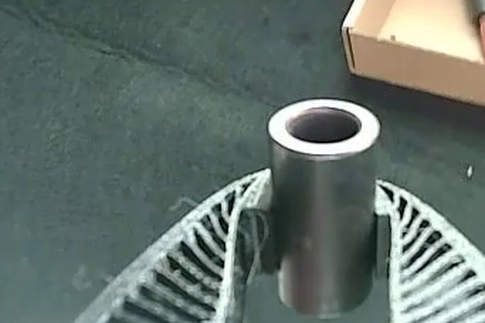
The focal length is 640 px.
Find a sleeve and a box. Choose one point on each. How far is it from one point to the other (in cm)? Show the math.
Sleeve: pixel (324, 204), depth ≈ 11.4 cm
Box: pixel (382, 21), depth ≈ 39.7 cm
Offset across the image ≈ 7.2 cm
Depth offset = 39.7 − 11.4 = 28.3 cm
Distance = √(offset across the image² + depth offset²) = √(7.2² + 28.3²) = 29.2 cm
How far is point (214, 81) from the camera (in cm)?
39.7
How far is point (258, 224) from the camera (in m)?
0.12
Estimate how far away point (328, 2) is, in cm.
42.8
